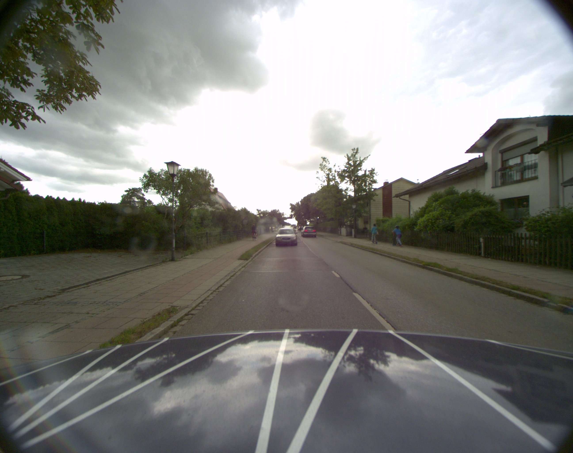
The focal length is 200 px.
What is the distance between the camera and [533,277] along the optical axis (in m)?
5.67

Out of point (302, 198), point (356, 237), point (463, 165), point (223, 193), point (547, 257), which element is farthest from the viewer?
point (302, 198)

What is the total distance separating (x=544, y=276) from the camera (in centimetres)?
568

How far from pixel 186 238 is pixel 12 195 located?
6.40 m

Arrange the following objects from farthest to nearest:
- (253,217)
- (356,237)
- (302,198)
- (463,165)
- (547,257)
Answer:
(302,198), (253,217), (356,237), (463,165), (547,257)

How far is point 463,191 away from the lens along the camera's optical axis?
14318 mm

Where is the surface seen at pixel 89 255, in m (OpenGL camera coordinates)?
(-9.63, -1.29, -9.80)

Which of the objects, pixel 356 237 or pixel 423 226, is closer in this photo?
pixel 423 226

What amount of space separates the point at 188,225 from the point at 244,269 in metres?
6.86

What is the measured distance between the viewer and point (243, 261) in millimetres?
9462

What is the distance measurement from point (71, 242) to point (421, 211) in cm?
2029

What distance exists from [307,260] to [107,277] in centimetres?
761

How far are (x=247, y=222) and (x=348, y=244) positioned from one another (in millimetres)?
13970

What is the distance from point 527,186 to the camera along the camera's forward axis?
10011 mm

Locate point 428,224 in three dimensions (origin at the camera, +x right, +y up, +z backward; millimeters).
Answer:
(7962, 239, -11327)

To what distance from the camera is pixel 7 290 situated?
4.77 metres

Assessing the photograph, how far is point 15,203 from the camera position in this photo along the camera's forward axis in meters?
8.65

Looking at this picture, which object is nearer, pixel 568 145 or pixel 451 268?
pixel 451 268

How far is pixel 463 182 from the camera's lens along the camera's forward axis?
14.3 meters

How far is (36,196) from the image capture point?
30.9 feet

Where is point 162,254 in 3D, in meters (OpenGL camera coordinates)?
(-6.81, -1.36, -10.92)

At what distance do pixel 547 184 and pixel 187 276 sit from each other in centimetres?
1590

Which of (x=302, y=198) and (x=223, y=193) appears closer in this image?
(x=223, y=193)
